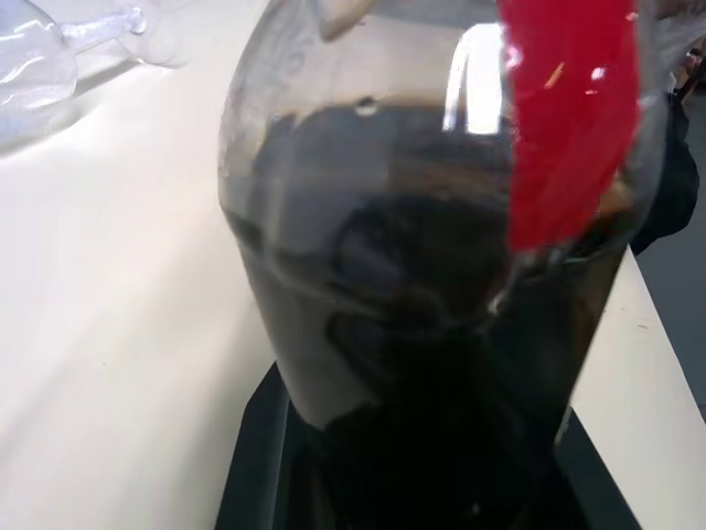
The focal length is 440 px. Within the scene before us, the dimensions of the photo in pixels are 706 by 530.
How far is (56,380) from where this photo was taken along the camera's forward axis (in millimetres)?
140

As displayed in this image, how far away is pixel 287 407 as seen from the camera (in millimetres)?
70

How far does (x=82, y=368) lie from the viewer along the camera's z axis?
14.3 cm

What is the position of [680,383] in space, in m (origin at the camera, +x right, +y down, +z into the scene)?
(0.121, 0.043, 0.158)

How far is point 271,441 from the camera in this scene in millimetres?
64

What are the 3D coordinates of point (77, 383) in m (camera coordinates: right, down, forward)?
(-0.090, 0.038, 0.140)

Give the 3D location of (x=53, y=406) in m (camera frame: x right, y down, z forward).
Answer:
(-0.094, 0.044, 0.134)

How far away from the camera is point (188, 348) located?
15.2 cm

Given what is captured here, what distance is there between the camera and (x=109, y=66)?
1.027ft

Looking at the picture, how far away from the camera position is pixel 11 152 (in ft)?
0.749

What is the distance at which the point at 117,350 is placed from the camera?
5.87 inches

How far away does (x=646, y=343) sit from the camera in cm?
16.9
